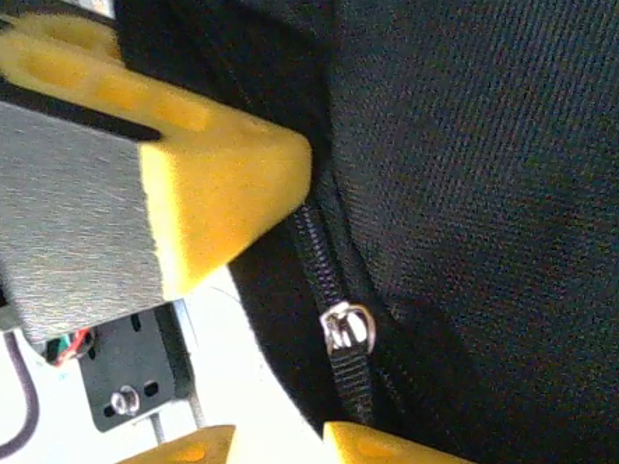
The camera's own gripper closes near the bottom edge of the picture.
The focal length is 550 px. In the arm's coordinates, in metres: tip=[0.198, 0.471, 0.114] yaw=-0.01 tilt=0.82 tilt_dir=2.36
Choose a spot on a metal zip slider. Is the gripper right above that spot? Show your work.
Metal zip slider: at (350, 327)
Spot straight below the gripper: (471, 374)
Gap right in the picture ≈ 0.000 m
Gap up in the picture ≈ 0.019 m
Picture right, in the arm's axes = (cos(yaw), sin(yaw)) = (cos(-0.01), sin(-0.01)) = (1.000, -0.010)
Picture up, in the arm's axes = (-sin(yaw), cos(yaw)) = (0.010, 1.000)
Move = gap right × picture right + gap up × picture up = 0.000 × (1.000, -0.010) + 0.019 × (0.010, 1.000) = (0.000, 0.019) m
Goal = tip + move = (0.198, 0.471) + (0.000, 0.019) = (0.198, 0.490) m
Length of the move = √(0.000² + 0.019²) = 0.019 m
Lined up (within 0.02 m)? 0.019 < 0.02, so yes
